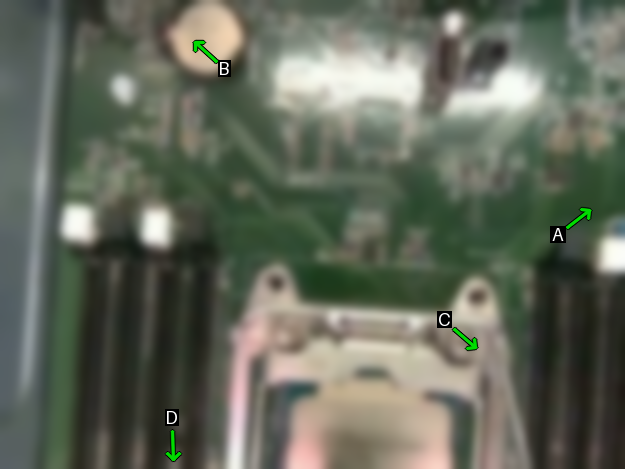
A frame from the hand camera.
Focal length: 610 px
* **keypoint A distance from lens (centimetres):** 17
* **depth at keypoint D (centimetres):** 17
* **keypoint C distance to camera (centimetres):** 16
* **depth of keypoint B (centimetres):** 17
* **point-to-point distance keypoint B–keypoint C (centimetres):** 11
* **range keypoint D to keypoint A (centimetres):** 13
